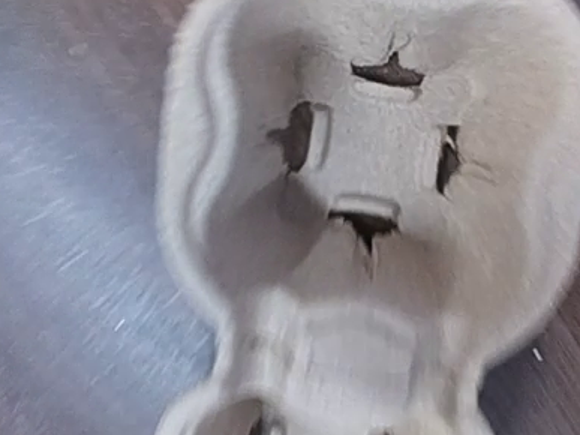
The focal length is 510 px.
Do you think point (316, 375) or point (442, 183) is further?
point (442, 183)

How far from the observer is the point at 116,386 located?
17.9 cm

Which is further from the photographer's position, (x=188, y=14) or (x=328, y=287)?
(x=188, y=14)

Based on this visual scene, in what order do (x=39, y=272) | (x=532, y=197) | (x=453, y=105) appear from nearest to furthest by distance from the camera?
(x=532, y=197) < (x=453, y=105) < (x=39, y=272)

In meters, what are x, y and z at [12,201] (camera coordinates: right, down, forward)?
(-0.102, -0.007, 0.169)

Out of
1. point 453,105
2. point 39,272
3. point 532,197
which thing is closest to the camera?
point 532,197

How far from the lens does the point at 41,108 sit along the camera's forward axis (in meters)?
0.162

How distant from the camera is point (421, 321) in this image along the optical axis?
0.403 feet

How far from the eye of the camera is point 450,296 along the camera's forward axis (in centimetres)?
13.5

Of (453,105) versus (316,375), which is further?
(453,105)

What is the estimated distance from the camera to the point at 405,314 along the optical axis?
0.403 feet

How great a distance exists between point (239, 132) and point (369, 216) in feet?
0.186

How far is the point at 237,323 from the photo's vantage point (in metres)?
0.128

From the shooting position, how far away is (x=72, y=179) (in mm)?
165

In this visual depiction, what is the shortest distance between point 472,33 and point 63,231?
5.74 inches

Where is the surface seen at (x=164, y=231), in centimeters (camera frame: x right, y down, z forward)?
(-4.2, 0.4, 16.5)

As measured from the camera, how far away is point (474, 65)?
136 mm

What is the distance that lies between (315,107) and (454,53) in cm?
4.4

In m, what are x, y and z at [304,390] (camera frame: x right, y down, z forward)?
(0.003, 0.045, 0.127)

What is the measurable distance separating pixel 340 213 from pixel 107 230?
0.079m

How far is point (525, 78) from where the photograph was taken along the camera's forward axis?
120 mm

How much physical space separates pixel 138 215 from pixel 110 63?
5.1 cm

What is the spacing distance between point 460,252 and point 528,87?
0.053m
